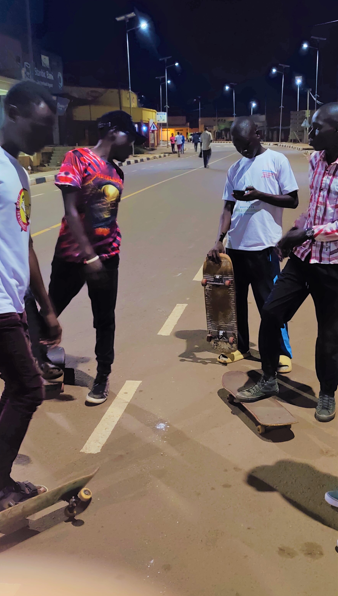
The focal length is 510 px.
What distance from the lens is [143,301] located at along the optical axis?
19.7 feet

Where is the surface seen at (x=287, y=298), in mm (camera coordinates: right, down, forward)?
(798, 3, 3404)

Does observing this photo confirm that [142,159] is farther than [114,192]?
Yes

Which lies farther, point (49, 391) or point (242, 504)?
point (49, 391)

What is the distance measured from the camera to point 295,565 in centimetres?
222

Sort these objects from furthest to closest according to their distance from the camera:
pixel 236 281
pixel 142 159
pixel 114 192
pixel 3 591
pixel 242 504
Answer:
pixel 142 159, pixel 236 281, pixel 114 192, pixel 242 504, pixel 3 591

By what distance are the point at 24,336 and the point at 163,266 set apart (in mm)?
5341

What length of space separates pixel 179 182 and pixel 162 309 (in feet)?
48.1

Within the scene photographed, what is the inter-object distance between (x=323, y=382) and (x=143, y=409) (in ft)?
4.16

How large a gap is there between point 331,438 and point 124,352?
2.04m

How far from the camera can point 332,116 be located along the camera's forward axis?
3048mm

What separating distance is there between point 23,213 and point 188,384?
7.25 ft

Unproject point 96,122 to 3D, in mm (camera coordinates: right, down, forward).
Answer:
(-527, -1281, 3689)

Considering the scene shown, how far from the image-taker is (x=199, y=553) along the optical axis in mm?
2286

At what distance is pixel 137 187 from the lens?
59.6 feet

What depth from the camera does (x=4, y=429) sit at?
2397 mm

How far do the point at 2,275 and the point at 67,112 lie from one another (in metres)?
48.3

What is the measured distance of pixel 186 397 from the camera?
12.4ft

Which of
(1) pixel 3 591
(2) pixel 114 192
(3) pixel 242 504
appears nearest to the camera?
(1) pixel 3 591

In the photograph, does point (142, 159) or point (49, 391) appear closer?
point (49, 391)

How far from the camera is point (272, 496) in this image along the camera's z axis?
2.67 meters

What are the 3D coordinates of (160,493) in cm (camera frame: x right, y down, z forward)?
(-4, 104, 270)

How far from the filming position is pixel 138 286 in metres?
6.59
